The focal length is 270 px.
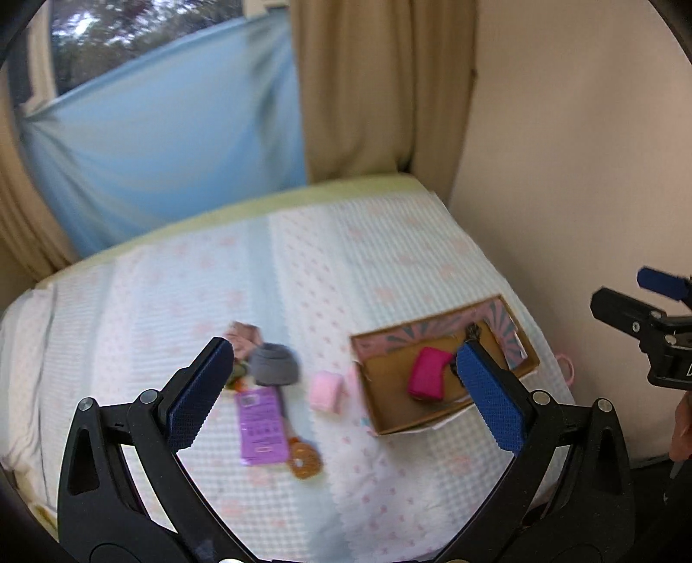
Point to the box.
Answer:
(381, 415)

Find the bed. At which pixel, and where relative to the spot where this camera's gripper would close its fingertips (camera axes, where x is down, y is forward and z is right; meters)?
(389,242), offset (-0.102, 0.562, 0.117)

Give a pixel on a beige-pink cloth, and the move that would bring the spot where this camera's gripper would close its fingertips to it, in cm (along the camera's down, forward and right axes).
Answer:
[242, 335], offset (10.1, 36.2, -20.4)

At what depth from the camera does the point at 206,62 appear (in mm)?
599

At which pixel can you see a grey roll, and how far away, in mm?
[274, 365], 437 mm

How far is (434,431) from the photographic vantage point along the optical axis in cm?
39.4

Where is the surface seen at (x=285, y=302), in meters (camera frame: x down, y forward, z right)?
(0.077, 0.583, -0.134)

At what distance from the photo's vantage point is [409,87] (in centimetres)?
67.0

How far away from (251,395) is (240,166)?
84.5 centimetres

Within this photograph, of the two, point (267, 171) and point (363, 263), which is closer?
point (363, 263)

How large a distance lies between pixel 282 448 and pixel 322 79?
88.1 cm

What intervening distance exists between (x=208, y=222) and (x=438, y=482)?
914 millimetres

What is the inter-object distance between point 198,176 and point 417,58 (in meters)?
0.898

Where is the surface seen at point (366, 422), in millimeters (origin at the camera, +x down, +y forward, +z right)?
(277, 417, 38)

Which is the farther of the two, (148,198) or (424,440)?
(148,198)

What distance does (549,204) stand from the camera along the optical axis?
0.545 m

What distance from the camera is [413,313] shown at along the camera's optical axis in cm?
55.7

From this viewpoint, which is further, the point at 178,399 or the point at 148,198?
the point at 148,198

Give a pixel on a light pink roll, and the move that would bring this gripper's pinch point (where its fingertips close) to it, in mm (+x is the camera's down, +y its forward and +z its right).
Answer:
(325, 391), offset (183, 303, -35)

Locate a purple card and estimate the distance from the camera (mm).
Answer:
(261, 426), 394 mm

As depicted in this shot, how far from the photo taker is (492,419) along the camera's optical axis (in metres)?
0.072

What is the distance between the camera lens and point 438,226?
0.729m

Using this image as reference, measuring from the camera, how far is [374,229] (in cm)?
72.6
